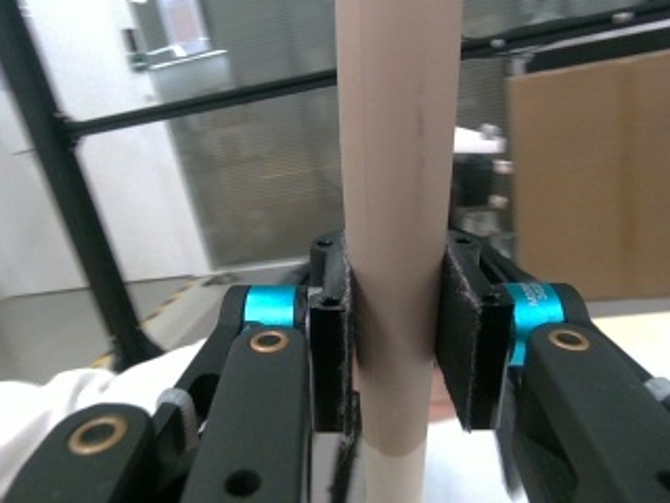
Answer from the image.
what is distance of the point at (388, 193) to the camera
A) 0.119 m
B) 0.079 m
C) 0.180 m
B

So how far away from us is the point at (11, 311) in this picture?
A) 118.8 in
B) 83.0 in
A

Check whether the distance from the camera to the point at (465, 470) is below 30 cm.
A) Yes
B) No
B

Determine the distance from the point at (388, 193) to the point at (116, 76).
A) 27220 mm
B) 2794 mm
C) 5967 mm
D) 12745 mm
B

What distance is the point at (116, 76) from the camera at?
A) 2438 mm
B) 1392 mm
A

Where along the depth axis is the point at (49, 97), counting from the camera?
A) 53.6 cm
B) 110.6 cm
B

